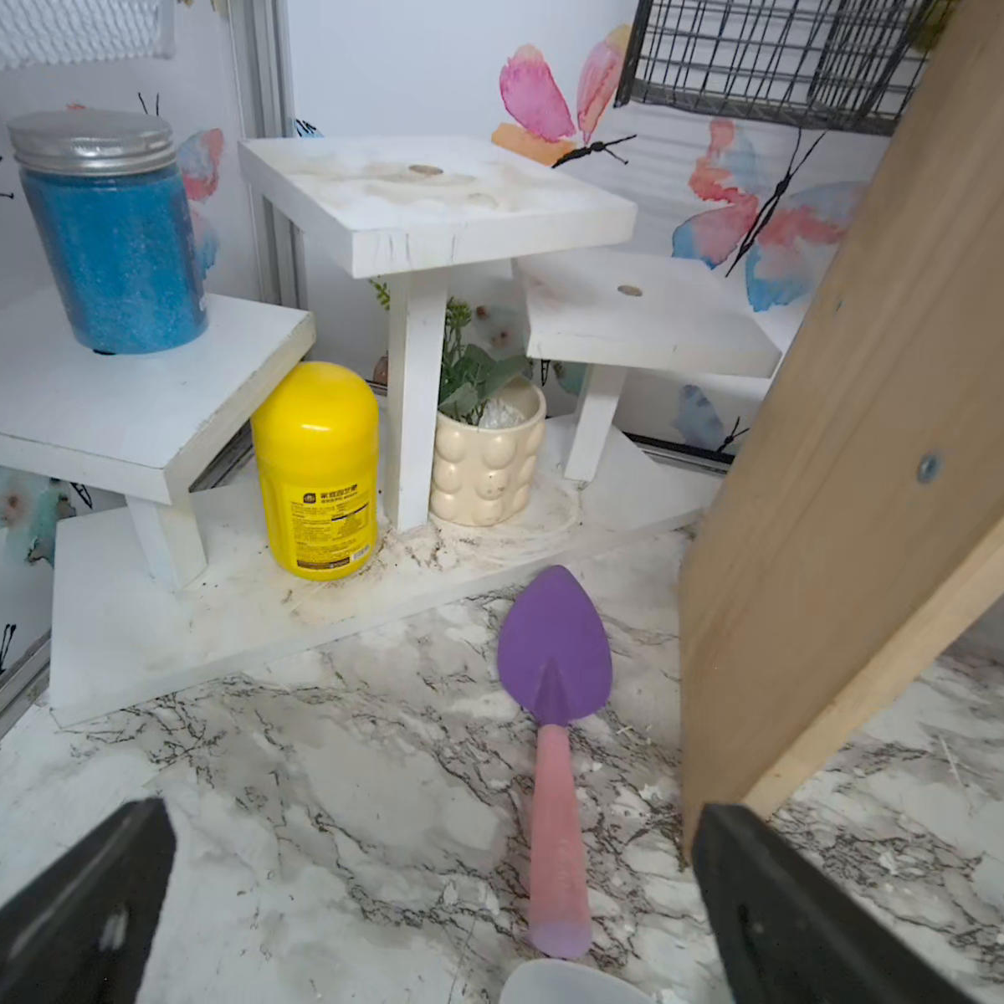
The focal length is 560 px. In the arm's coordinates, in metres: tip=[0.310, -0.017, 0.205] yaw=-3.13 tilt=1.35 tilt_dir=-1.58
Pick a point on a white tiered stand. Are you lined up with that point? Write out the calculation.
White tiered stand: pixel (439, 210)
Where the gripper would land if lowered straight down: below the picture
Error right in the picture ~ -0.002 m
Error up in the picture ~ 0.211 m
Picture right, in the arm's axes = (cos(yaw), sin(yaw)) = (cos(-3.13), sin(-3.13)) = (-1.000, -0.012)
Picture up, in the arm's axes = (-sin(yaw), cos(yaw)) = (0.012, -1.000)
Move = error right * picture right + error up * picture up = -0.002 * (-1.000, -0.012) + 0.211 * (0.012, -1.000) = (0.005, -0.211) m
New position = tip + move = (0.310, -0.017) + (0.005, -0.211) = (0.315, -0.228) m
Distance to move = sqrt(0.005**2 + (-0.211)**2) = 0.211 m
Lined up (within 0.02 m)? 0.211 >= 0.02, so no
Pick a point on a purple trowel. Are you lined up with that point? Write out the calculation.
Purple trowel: pixel (555, 660)
Where the gripper would land if lowered straight down: below the picture
Error right in the picture ~ 0.094 m
Error up in the picture ~ 0.174 m
Picture right, in the arm's axes = (cos(yaw), sin(yaw)) = (cos(-3.13), sin(-3.13)) = (-1.000, -0.012)
Picture up, in the arm's axes = (-sin(yaw), cos(yaw)) = (0.012, -1.000)
Move = error right * picture right + error up * picture up = 0.094 * (-1.000, -0.012) + 0.174 * (0.012, -1.000) = (-0.092, -0.175) m
New position = tip + move = (0.310, -0.017) + (-0.092, -0.175) = (0.218, -0.192) m
Distance to move = sqrt((-0.092)**2 + (-0.175)**2) = 0.198 m
Lined up (within 0.02 m)? 0.198 >= 0.02, so no
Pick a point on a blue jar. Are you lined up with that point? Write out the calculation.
Blue jar: pixel (111, 233)
Where the gripper would land if lowered straight down: below the picture
Error right in the picture ~ -0.139 m
Error up in the picture ~ 0.212 m
Picture right, in the arm's axes = (cos(yaw), sin(yaw)) = (cos(-3.13), sin(-3.13)) = (-1.000, -0.012)
Picture up, in the arm's axes = (-sin(yaw), cos(yaw)) = (0.012, -1.000)
Move = error right * picture right + error up * picture up = -0.139 * (-1.000, -0.012) + 0.212 * (0.012, -1.000) = (0.142, -0.210) m
New position = tip + move = (0.310, -0.017) + (0.142, -0.210) = (0.452, -0.227) m
Distance to move = sqrt(0.142**2 + (-0.210)**2) = 0.254 m
Lined up (within 0.02 m)? 0.254 >= 0.02, so no
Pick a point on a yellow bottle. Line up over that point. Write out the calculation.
Yellow bottle: pixel (316, 469)
Where the gripper would land if lowered straight down: below the picture
Error right in the picture ~ -0.056 m
Error up in the picture ~ 0.212 m
Picture right, in the arm's axes = (cos(yaw), sin(yaw)) = (cos(-3.13), sin(-3.13)) = (-1.000, -0.012)
Picture up, in the arm's axes = (-sin(yaw), cos(yaw)) = (0.012, -1.000)
Move = error right * picture right + error up * picture up = -0.056 * (-1.000, -0.012) + 0.212 * (0.012, -1.000) = (0.059, -0.211) m
New position = tip + move = (0.310, -0.017) + (0.059, -0.211) = (0.369, -0.228) m
Distance to move = sqrt(0.059**2 + (-0.211)**2) = 0.219 m
Lined up to begin with (within 0.02 m)? 0.219 >= 0.02, so no
